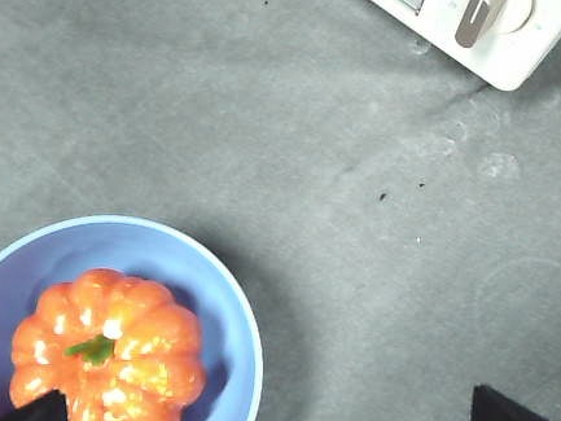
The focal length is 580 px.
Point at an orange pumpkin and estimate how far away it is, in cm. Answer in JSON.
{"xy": [108, 338], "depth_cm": 24.1}
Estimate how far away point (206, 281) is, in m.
0.281
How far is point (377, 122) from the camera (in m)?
0.334
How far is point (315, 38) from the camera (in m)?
0.348
